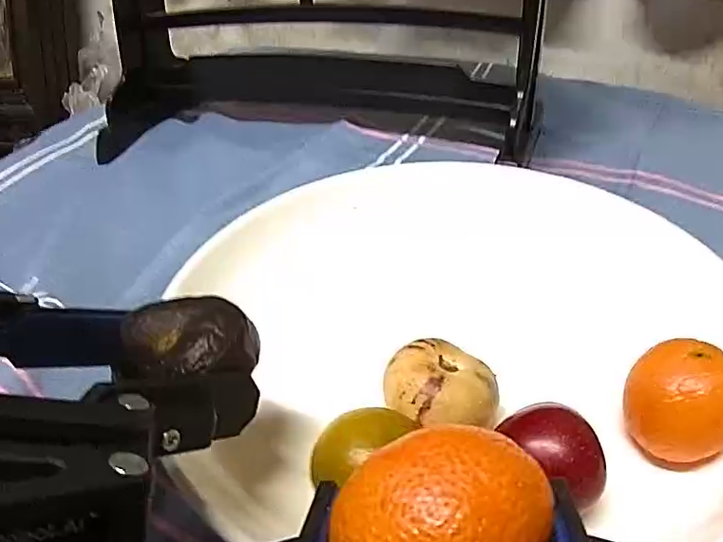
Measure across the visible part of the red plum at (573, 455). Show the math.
Real size ~ 3.4 cm
Edges: (524, 408), (605, 486)
Size in the image = sqrt((605 - 524)**2 + (486 - 408)**2) = 112 px
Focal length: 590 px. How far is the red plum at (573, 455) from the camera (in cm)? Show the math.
Distance from the camera = focal length * real size / size in the image = 590 * 3.4 / 112 = 17.9 cm
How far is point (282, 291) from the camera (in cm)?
26.5
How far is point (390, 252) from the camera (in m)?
0.291
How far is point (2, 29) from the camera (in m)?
1.026
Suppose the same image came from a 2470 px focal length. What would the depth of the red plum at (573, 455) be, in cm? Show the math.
Distance from the camera = focal length * real size / size in the image = 2470 * 3.4 / 112 = 75.0 cm
